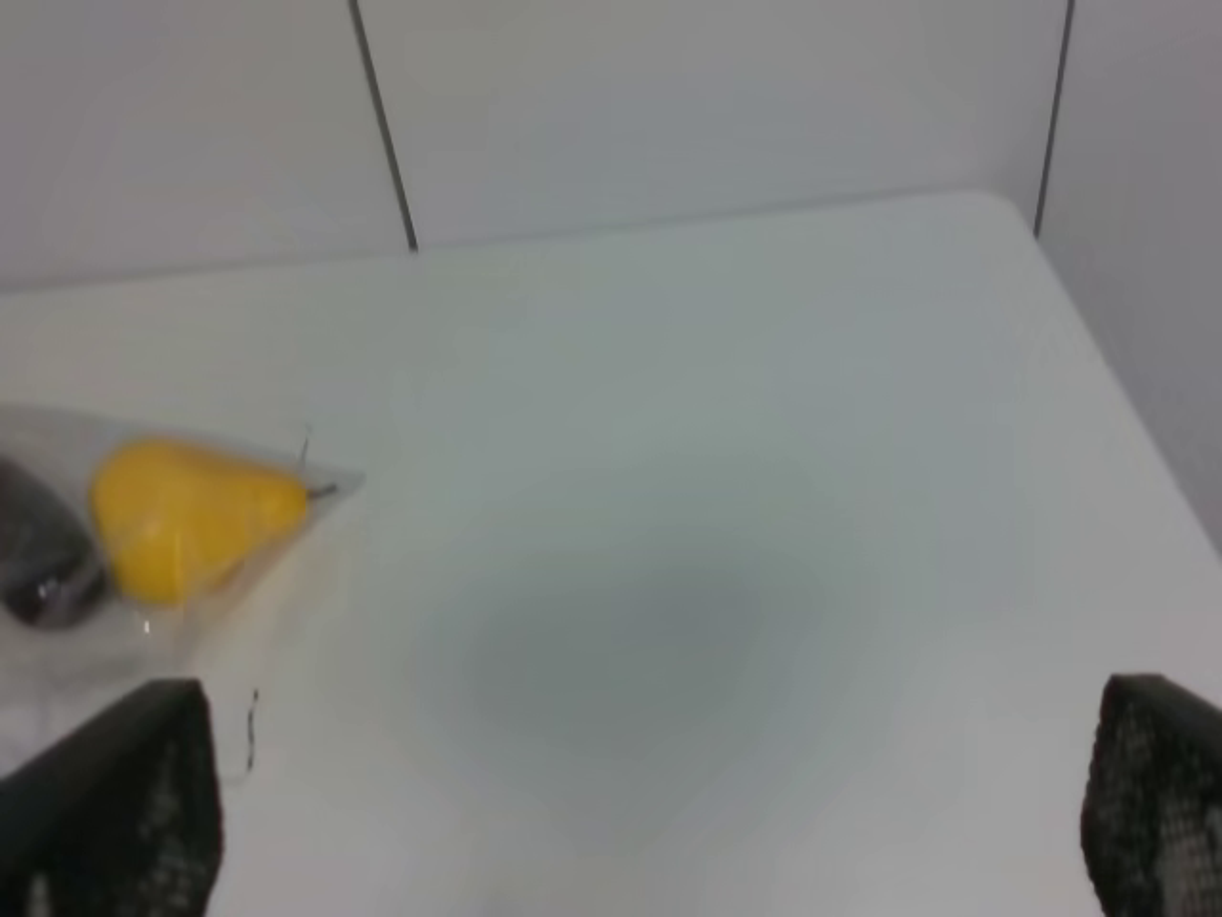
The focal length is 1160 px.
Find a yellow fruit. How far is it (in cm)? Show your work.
Pixel: (189, 511)
Opposite edges: (148, 438), (234, 569)
Size in pixels = sqrt((234 - 148)**2 + (569 - 438)**2) = 157 px
True size ~ 7.1 cm
Depth = focal length * true size / size in pixels = 1160 * 7.1 / 157 = 52.5 cm
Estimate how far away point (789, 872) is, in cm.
41.1
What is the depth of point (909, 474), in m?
0.544
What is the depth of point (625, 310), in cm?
65.8
